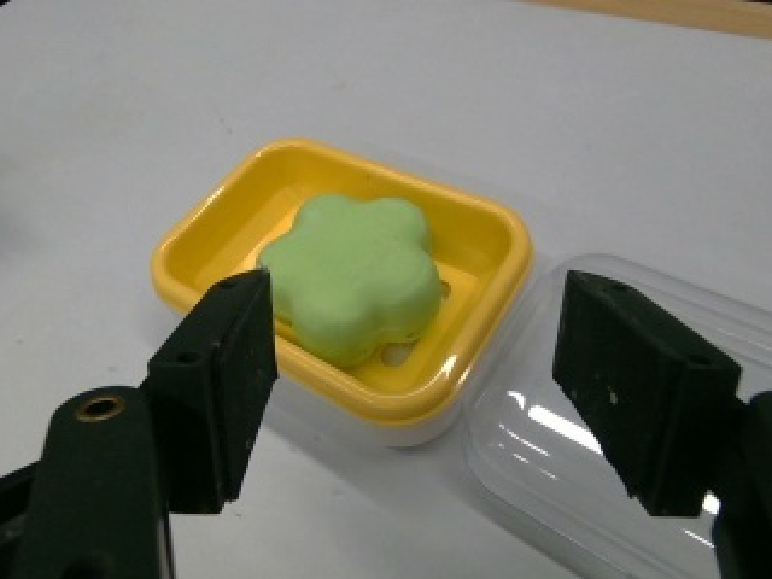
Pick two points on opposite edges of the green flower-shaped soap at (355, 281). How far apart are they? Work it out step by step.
Real size ~ 6.0 cm
Edges: (326, 195), (378, 350)
Size in pixels = sqrt((378 - 326)**2 + (350 - 195)**2) = 163 px
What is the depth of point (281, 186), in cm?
24.1
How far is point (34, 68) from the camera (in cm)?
38.8
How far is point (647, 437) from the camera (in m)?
0.073
